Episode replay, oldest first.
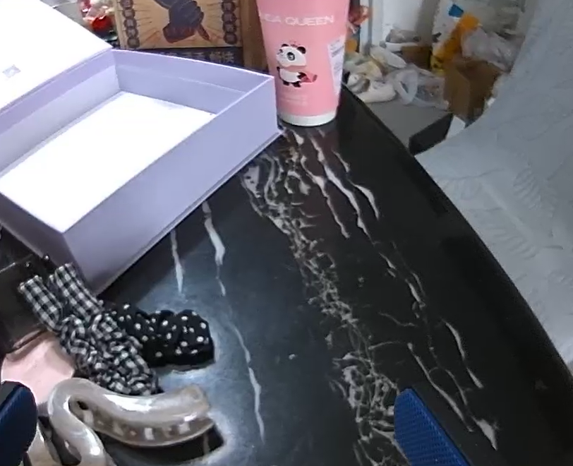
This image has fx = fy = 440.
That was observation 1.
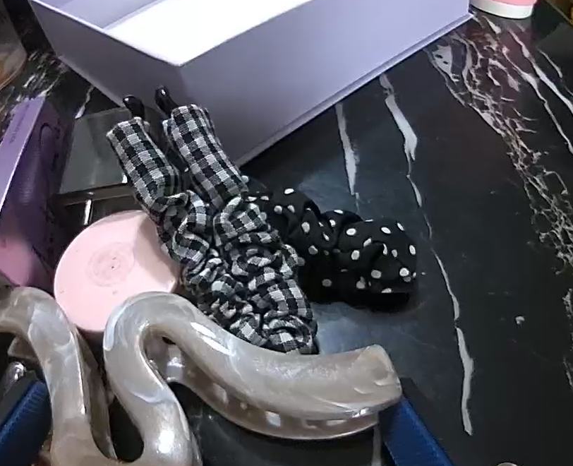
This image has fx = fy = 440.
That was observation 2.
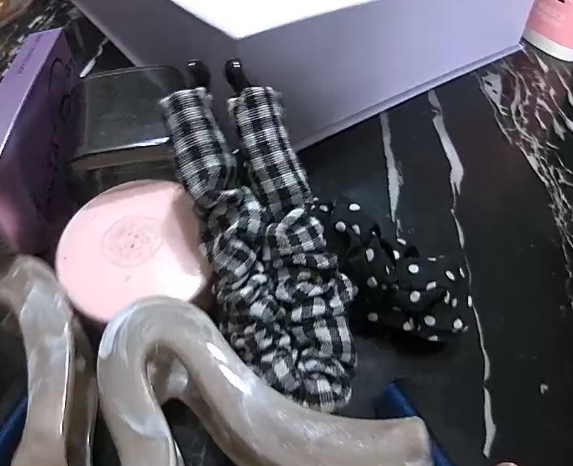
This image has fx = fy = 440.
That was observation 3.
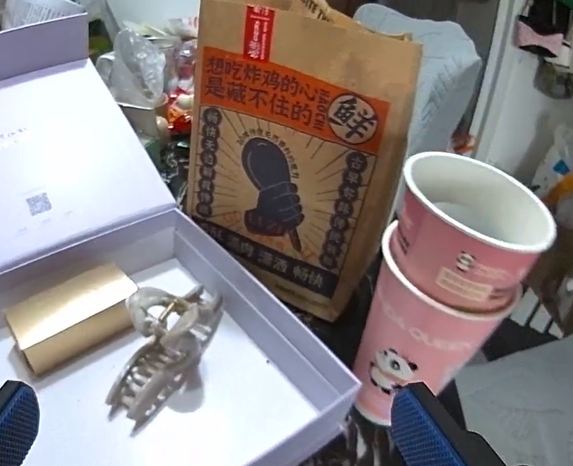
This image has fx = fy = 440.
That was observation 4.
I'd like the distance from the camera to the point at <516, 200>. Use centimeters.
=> 22.6 centimeters
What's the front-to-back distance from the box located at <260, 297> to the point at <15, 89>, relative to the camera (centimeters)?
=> 5.3 centimeters
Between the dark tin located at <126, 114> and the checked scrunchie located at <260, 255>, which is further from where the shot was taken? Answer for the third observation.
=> the dark tin
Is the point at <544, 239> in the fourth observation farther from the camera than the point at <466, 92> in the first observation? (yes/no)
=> no
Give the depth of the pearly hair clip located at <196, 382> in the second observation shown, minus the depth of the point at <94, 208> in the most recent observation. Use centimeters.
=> -22.1 centimeters
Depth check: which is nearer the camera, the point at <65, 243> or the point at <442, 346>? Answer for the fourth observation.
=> the point at <442, 346>
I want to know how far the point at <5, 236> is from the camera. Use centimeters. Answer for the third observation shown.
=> 10.4 centimeters
